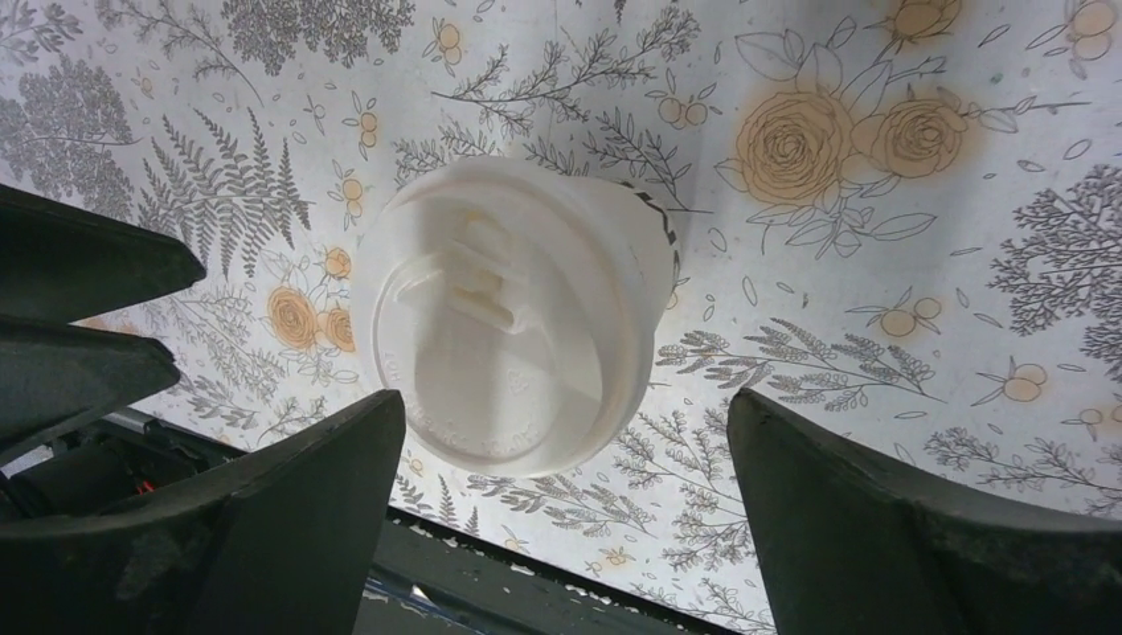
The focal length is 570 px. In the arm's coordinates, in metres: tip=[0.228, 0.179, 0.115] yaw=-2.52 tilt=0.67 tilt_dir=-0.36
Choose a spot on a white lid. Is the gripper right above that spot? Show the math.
White lid: pixel (488, 307)
Going straight down, the gripper lands at: (563, 394)
Offset right in the image ~ -0.017 m
Offset up in the image ~ 0.023 m
Image right, in the arm's axes = (cos(yaw), sin(yaw)) = (cos(-2.52), sin(-2.52)) = (-0.813, -0.582)
Image up, in the arm's axes = (-sin(yaw), cos(yaw)) = (0.582, -0.813)
Move = offset right * image right + offset up * image up = -0.017 * (-0.813, -0.582) + 0.023 * (0.582, -0.813) = (0.027, -0.009) m
New position = tip + move = (0.228, 0.179) + (0.027, -0.009) = (0.255, 0.170) m
Length of the move = sqrt(0.027**2 + (-0.009)**2) = 0.028 m
Lined up (within 0.02 m)? 0.028 >= 0.02, so no
